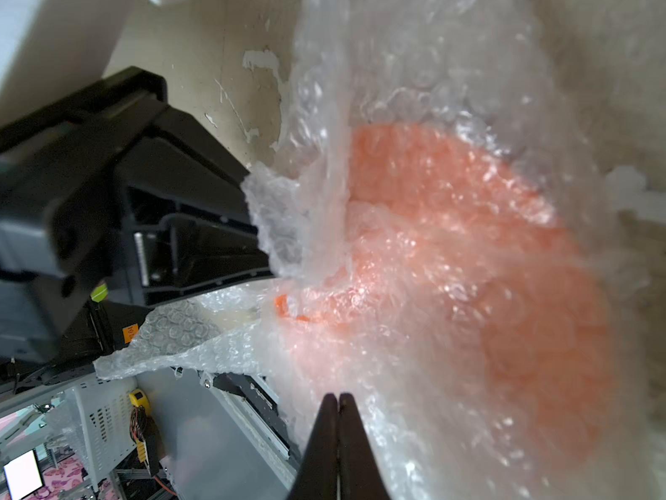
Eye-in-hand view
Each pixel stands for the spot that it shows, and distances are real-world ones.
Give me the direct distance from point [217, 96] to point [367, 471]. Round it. around 0.22 m
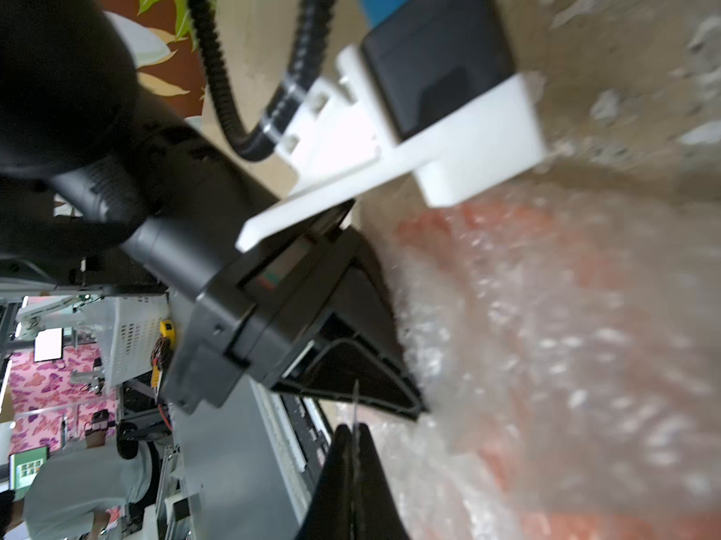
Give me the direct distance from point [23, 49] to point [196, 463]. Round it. around 0.62 m
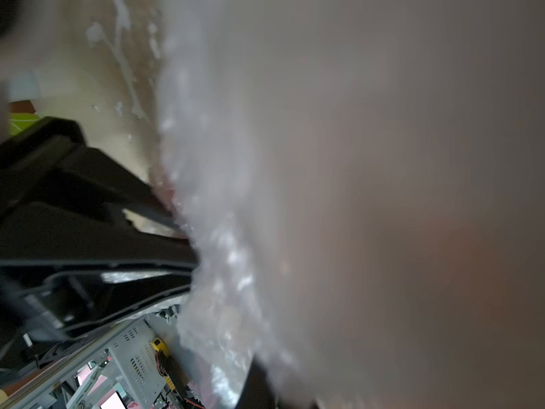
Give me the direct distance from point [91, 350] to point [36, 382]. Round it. around 0.10 m
